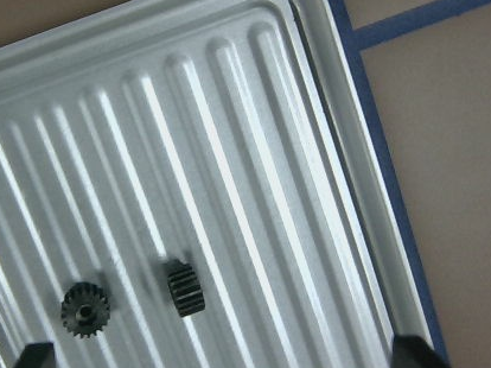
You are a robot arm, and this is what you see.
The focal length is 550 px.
Question: Placing cropped thumbnails of the small black bearing gear @ (185, 289) and the small dark bearing gear @ (85, 306) side by side in their original left-to-right order, which would be at the right end, the small dark bearing gear @ (85, 306) or the small black bearing gear @ (185, 289)?
Answer: the small black bearing gear

Question: If this photo were mirrored left-to-right, would the small dark bearing gear @ (85, 306) appear on the left or right of the small black bearing gear @ (185, 289)?
Answer: right

